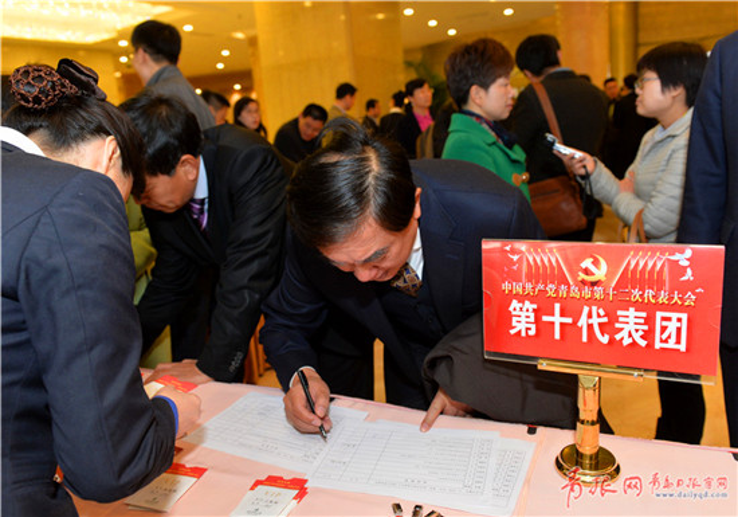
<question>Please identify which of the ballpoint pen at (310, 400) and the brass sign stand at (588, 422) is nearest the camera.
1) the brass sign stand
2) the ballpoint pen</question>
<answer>1) the brass sign stand</answer>
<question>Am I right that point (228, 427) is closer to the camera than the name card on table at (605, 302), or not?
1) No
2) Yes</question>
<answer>1) No</answer>
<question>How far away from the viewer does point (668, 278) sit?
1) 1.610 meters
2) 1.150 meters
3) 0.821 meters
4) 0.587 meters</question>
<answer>2) 1.150 meters</answer>
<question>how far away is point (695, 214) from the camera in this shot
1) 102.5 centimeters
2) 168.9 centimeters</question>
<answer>2) 168.9 centimeters</answer>
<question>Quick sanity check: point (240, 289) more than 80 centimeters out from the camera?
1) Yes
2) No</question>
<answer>1) Yes</answer>
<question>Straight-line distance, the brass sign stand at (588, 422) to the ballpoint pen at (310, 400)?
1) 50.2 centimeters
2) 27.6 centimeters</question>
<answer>1) 50.2 centimeters</answer>
